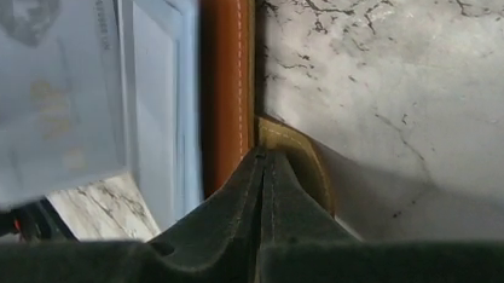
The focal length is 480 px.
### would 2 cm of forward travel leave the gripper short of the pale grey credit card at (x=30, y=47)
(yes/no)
Yes

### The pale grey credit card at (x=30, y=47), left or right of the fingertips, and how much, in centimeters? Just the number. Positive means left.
8.8

